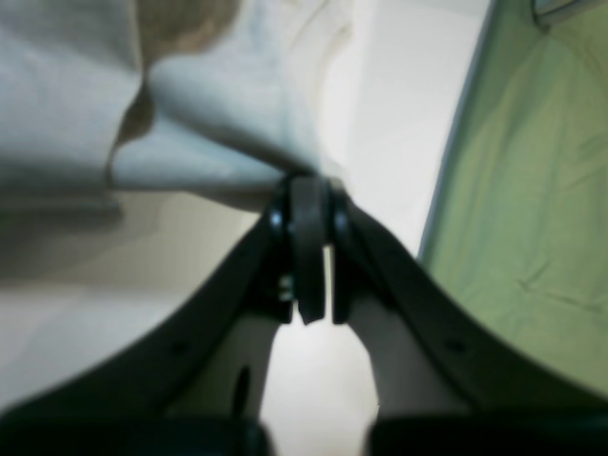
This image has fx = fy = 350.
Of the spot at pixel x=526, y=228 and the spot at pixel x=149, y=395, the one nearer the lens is the spot at pixel x=149, y=395.
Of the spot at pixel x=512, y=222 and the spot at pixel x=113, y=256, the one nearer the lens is the spot at pixel x=113, y=256.
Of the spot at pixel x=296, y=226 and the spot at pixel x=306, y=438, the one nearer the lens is the spot at pixel x=296, y=226.
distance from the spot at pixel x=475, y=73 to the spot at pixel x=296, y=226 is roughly twenty-seven centimetres
